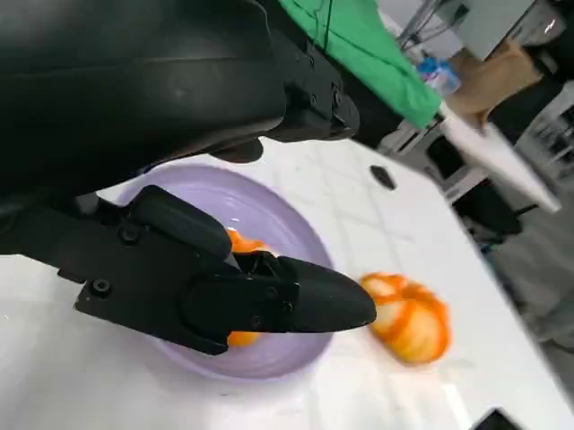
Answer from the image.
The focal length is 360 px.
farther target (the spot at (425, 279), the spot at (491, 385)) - The spot at (425, 279)
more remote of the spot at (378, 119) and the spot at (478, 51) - The spot at (478, 51)
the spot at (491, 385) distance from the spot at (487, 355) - 4 centimetres
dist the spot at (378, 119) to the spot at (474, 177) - 48 centimetres
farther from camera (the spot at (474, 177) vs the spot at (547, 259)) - The spot at (547, 259)
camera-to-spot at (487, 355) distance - 44 centimetres
